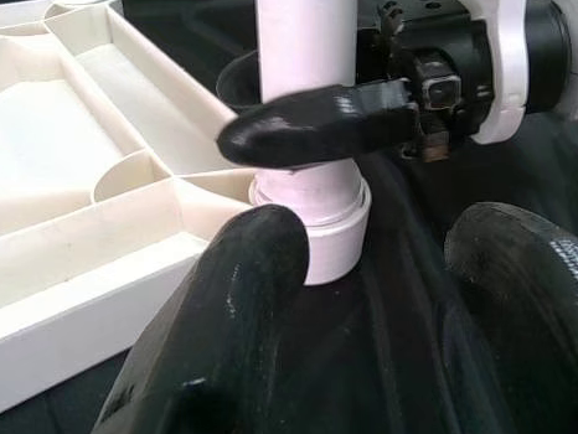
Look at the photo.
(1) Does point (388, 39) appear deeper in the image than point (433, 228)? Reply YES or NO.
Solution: NO
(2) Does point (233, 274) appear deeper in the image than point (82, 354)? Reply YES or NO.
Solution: NO
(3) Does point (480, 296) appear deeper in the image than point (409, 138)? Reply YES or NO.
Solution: NO
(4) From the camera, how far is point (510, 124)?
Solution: 184 mm
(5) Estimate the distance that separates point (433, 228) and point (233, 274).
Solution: 179 mm
